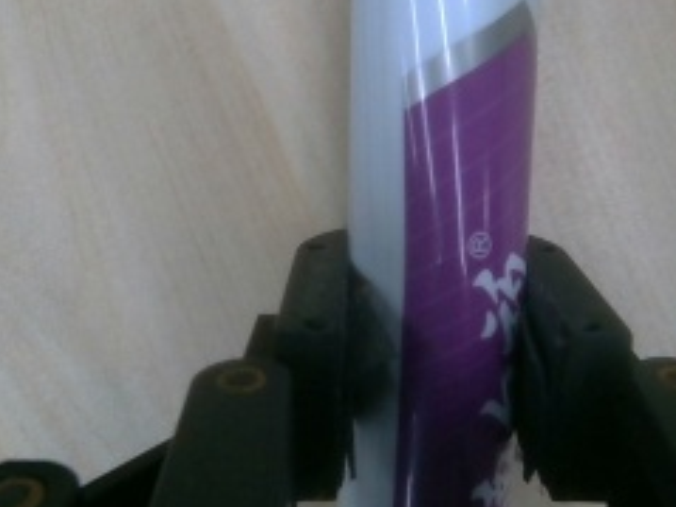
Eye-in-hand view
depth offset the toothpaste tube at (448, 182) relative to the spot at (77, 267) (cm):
-5
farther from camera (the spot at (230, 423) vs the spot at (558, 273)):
spot at (558, 273)
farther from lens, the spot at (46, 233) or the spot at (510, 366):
spot at (46, 233)
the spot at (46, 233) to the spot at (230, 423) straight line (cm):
8
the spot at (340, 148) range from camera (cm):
11
